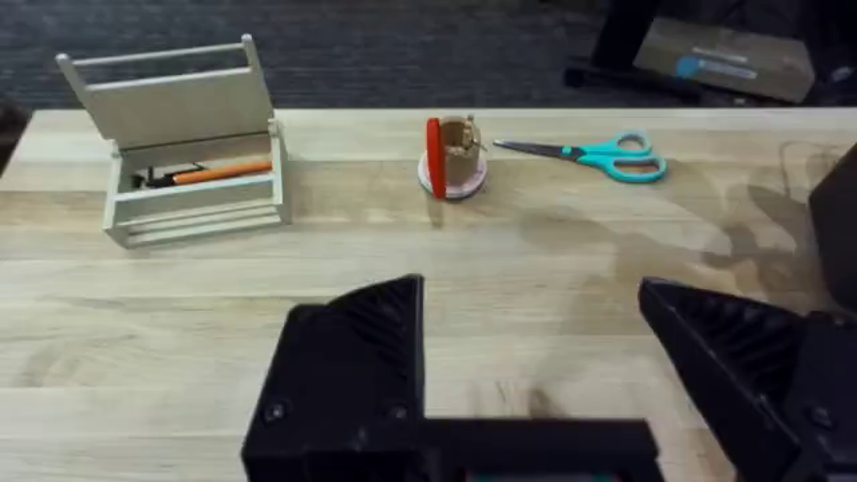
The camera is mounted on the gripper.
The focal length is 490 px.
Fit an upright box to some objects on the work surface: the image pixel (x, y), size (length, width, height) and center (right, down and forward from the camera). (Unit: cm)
white wooden box: [226, 115]; [19.6, 15.6, 11.4]; [-26.3, -9.7, 53.6] cm

